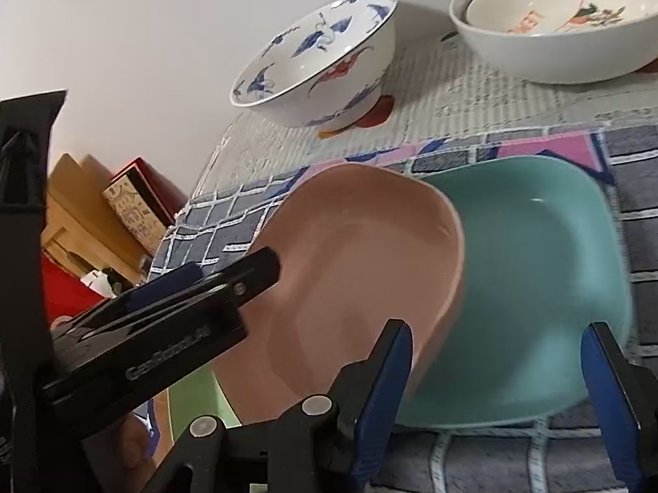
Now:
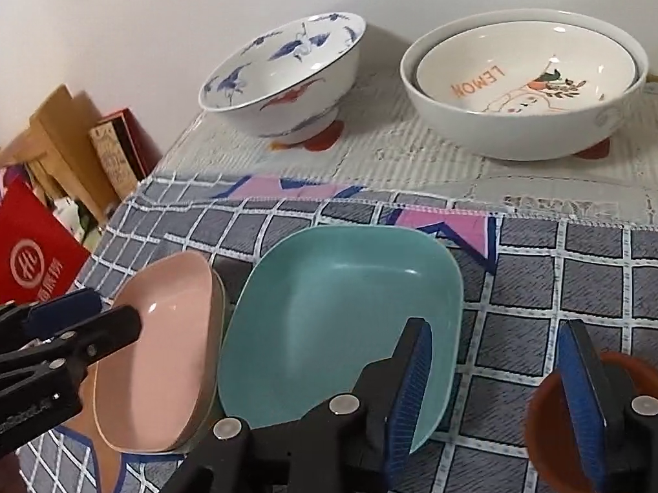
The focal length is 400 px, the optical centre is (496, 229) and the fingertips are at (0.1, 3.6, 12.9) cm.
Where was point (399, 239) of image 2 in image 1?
[513, 168]
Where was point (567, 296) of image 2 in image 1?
out of view
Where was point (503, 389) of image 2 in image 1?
out of view
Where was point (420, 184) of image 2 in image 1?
[502, 124]
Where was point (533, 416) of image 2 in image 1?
out of view
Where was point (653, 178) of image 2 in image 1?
out of view
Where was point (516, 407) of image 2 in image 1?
out of view
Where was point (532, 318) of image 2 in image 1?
out of view
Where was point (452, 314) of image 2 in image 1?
[596, 224]
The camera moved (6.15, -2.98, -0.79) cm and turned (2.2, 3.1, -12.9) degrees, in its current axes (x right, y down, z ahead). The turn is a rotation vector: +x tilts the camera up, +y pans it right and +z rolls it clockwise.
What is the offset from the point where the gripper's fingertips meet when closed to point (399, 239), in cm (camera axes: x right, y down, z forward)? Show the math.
In image 1: (513, 168)
Lens distortion: small
Corrected for the turn = (513, 168) rotated by (-2.2, -3.1, 12.9) degrees = (503, 186)
Shift in x = 503 − 399 = 104 px
Pixels from centre = 503 − 496 = 7 px
Depth = (focal length × move right − pixels from centre × move ahead) ÷ shift = (400 × 6.15 − 7 × (-0.79)) ÷ 104 = (2460 − (-5.53)) ÷ 104 = 2465.53 ÷ 104 = 23.7 cm
Right of the camera = (x − centre x) × depth ÷ focal length = (399 − 496) × 23.7 ÷ 400 = -5.7 cm
Down from the camera = (y − centre y) × depth ÷ focal length = (239 − 229) × 23.7 ÷ 400 = 0.6 cm
Offset = (right, down, depth) − fingertips = (-5.7, 0.6, 23.7) − (0.1, 3.6, 12.9) = (-5.8, -3.0, 10.8) cm
Between the fingers? no
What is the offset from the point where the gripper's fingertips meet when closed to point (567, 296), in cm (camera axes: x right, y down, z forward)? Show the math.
In image 1: out of view, so can't triangulate
Depth by eye ≈ 22.3 cm
Right of the camera ≈ 4.1 cm
Down from the camera ≈ 3.9 cm
Offset = (right, down, depth) − fingertips = (4.1, 3.9, 22.3) − (0.1, 3.6, 12.9) = (4.0, 0.3, 9.4) cm
Between the fingers? no
